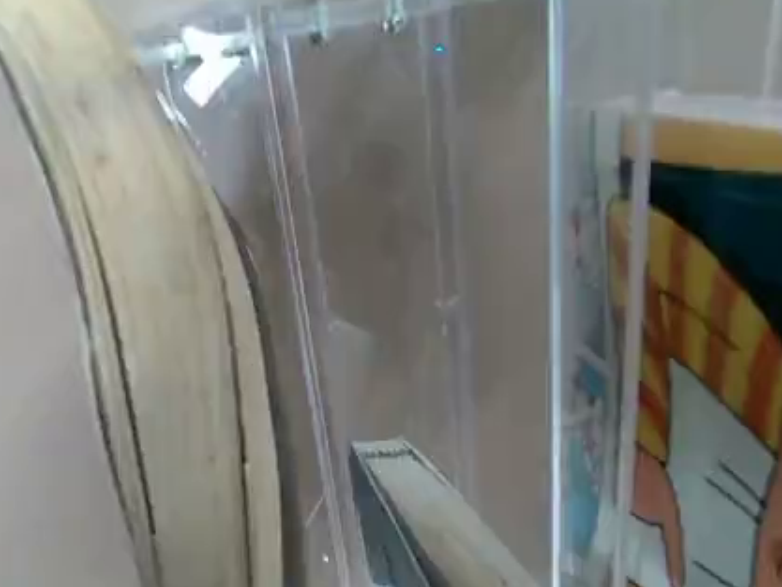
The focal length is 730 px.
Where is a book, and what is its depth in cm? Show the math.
Position in the image: (147, 415)
Endpoints: (94, 402), (264, 361)
Apparent size = sqrt((264 - 94)**2 + (402 - 361)**2) = 175 px
Real size ~ 2.1 cm
Distance from the camera = focal length * real size / apparent size = 730 * 2.1 / 175 = 8.8 cm
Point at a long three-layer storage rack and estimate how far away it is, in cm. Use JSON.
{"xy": [449, 188], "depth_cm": 29.9}
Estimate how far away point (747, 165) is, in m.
0.10
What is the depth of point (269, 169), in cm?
29.9
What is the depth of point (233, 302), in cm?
8.9
